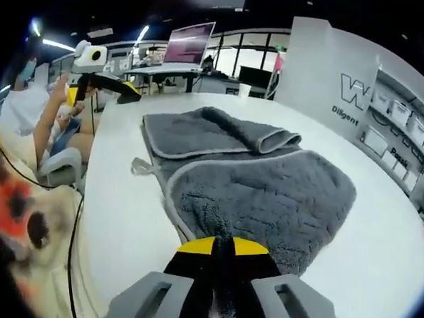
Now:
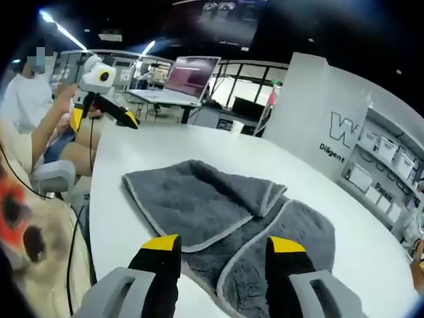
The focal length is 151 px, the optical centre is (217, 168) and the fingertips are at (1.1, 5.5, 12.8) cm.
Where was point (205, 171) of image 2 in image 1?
[215, 114]
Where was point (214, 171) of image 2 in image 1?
[223, 114]
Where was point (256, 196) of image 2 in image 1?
[257, 134]
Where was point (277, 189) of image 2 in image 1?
[288, 135]
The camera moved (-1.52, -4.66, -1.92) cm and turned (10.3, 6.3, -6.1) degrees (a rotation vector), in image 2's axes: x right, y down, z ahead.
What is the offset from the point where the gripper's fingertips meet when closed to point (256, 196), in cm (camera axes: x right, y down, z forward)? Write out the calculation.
Match in image 1: (257, 134)
Lens distortion: too large to triangulate
Estimated depth ≈ 29.0 cm
Right of the camera ≈ 7.8 cm
Down from the camera ≈ 5.5 cm
Offset = (right, down, depth) - fingertips = (7.8, 5.5, 29.0) - (1.1, 5.5, 12.8) = (6.7, 0.0, 16.2) cm
Is that point where the fingertips would close? no
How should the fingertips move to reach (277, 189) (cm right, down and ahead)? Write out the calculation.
Match in image 1: (288, 135)
Lens distortion: too large to triangulate
Estimated depth ≈ 32.1 cm
Right of the camera ≈ 13.5 cm
Down from the camera ≈ 4.7 cm
Offset = (right, down, depth) - fingertips = (13.5, 4.7, 32.1) - (1.1, 5.5, 12.8) = (12.4, -0.8, 19.3) cm
Is that point where the fingertips would close? no
